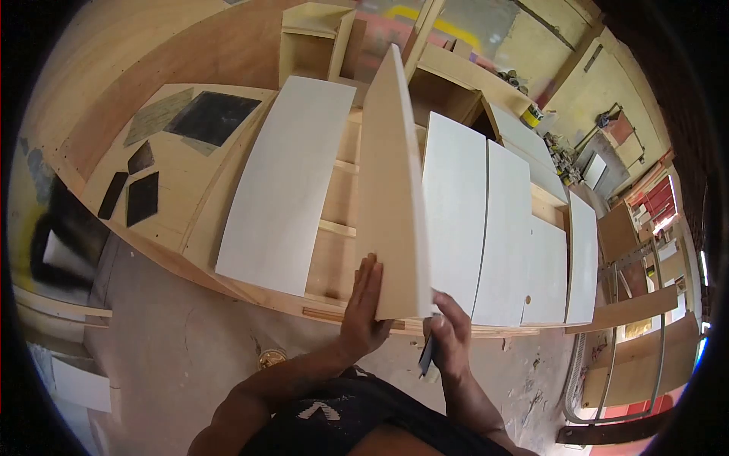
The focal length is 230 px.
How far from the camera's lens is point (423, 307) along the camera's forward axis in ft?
0.784

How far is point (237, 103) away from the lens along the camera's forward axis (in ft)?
1.900

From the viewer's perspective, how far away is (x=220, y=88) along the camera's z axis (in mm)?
609

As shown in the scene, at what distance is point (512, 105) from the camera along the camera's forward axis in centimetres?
163.3

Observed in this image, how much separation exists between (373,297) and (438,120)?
662 millimetres

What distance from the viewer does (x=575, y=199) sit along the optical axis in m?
0.820

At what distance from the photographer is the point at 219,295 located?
42.91 inches

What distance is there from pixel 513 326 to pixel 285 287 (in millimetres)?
749

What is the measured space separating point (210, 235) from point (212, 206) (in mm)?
71

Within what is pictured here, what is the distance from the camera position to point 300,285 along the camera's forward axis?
0.541 m

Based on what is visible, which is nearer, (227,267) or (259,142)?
(227,267)

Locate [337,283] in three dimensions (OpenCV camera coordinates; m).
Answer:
(-0.076, 0.157, 0.613)

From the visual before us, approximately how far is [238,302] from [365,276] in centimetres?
111.9

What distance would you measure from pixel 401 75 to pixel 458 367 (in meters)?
0.550

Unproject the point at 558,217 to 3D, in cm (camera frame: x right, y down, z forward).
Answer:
(94.9, -3.7, 86.3)

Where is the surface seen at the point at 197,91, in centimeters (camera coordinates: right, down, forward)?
(-60.3, -47.6, 56.8)

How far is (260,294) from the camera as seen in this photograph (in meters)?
1.132

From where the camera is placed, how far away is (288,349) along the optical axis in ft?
3.628

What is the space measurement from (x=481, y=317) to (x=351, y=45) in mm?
2538
